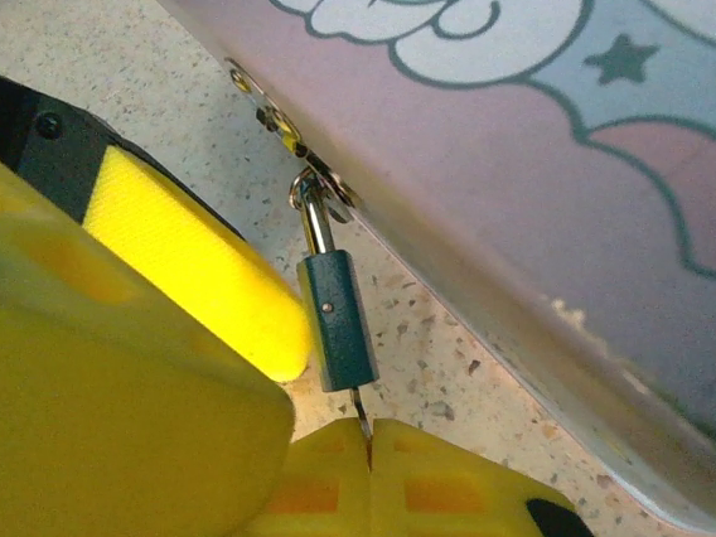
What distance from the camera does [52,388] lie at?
35mm

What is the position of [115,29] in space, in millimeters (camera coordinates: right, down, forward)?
(-140, -138, 282)

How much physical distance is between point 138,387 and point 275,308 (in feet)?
0.23

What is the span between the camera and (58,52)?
30.2 centimetres

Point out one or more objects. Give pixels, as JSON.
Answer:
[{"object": "key", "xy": [359, 405]}]

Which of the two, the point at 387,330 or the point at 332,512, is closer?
the point at 332,512

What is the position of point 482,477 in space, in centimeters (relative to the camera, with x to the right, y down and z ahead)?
(1.8, 3.0, 7.0)

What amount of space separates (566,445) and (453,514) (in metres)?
0.05

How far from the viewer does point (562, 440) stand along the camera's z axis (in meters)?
0.10

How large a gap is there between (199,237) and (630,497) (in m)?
0.10

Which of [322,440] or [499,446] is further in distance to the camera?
[499,446]

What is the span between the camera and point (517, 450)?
10.0cm

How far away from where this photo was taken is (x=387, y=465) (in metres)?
0.07

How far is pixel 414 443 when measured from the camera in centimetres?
8.1

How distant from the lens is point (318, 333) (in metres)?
0.10

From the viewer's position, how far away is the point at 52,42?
31.4 centimetres

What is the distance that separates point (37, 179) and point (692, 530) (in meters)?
0.14

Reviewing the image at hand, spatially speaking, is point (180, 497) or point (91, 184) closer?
point (180, 497)
